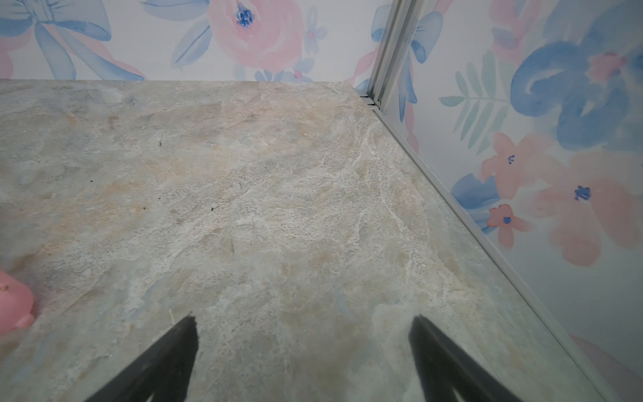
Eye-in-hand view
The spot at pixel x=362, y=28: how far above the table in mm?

80 mm

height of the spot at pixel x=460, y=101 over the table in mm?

54 mm

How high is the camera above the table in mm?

172 mm

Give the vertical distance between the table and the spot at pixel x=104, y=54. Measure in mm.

33 mm

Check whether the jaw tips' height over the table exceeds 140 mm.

no

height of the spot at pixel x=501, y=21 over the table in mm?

135 mm

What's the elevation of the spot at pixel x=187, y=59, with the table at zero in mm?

29 mm

